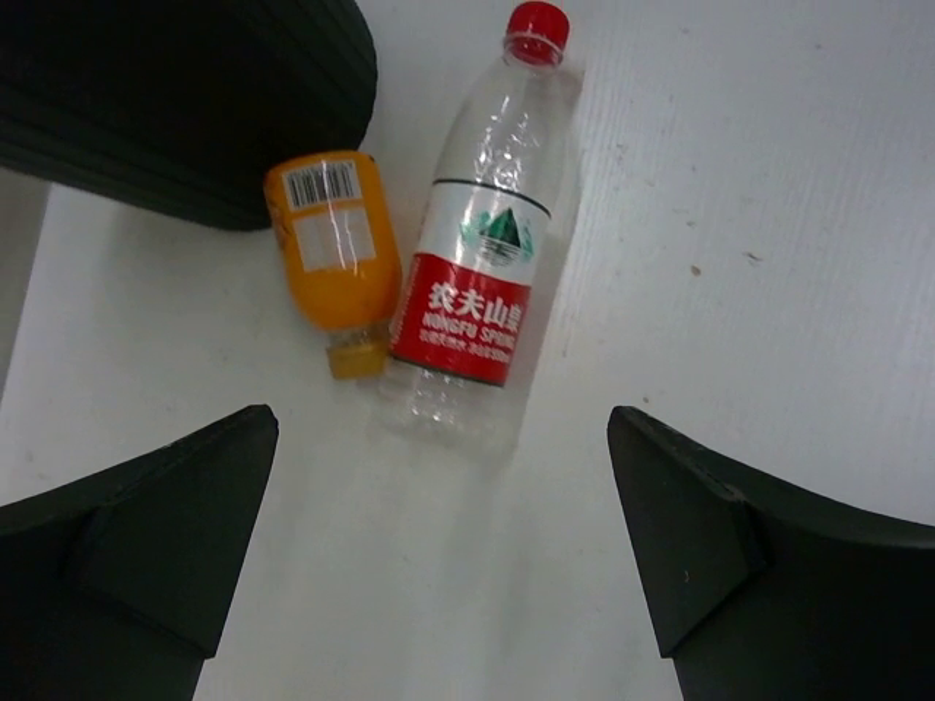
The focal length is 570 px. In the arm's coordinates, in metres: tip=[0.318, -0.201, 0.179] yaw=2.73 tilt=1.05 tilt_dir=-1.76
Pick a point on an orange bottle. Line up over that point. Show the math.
Orange bottle: pixel (326, 200)
Going straight down, the gripper lands at: (573, 424)
Offset right in the image ≈ -0.106 m
Offset up in the image ≈ 0.112 m
Image right, in the arm's axes = (cos(yaw), sin(yaw)) = (cos(2.73), sin(2.73)) = (-0.916, 0.400)
Image up, in the arm's axes = (-sin(yaw), cos(yaw)) = (-0.400, -0.916)
Move = offset right · image right + offset up · image up = -0.106 · (-0.916, 0.400) + 0.112 · (-0.400, -0.916) = (0.052, -0.145) m
Goal = tip + move = (0.318, -0.201) + (0.052, -0.145) = (0.370, -0.346) m
Length of the move = √(0.052² + (-0.145)²) = 0.154 m
Already lined up (within 0.02 m)? 0.154 ≥ 0.02, so no
